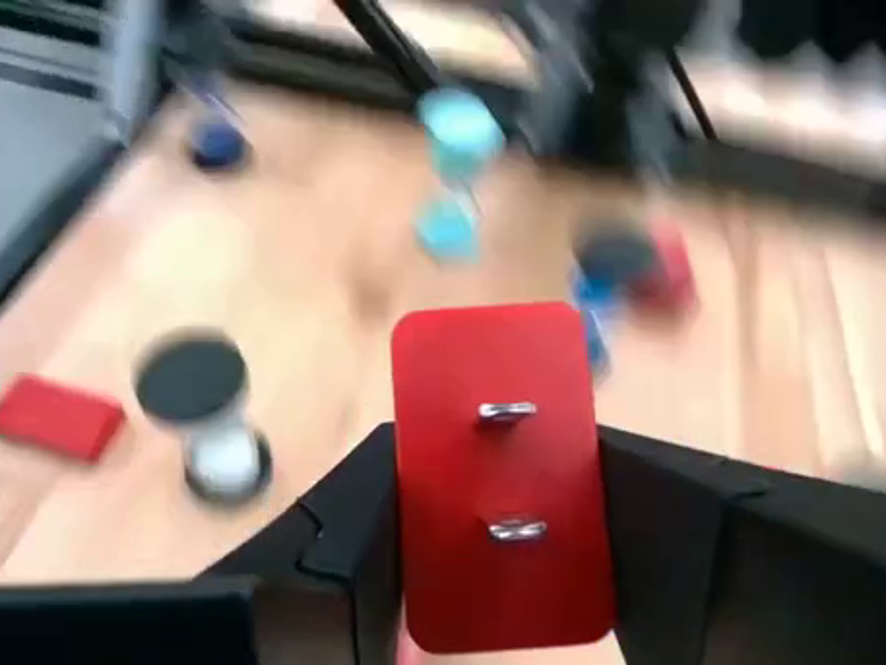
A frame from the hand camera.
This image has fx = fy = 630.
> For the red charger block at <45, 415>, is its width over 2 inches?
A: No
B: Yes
A
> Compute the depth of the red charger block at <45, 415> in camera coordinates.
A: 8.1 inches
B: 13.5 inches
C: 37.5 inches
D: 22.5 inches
B
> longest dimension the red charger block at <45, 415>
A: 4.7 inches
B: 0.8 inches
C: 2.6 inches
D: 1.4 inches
C
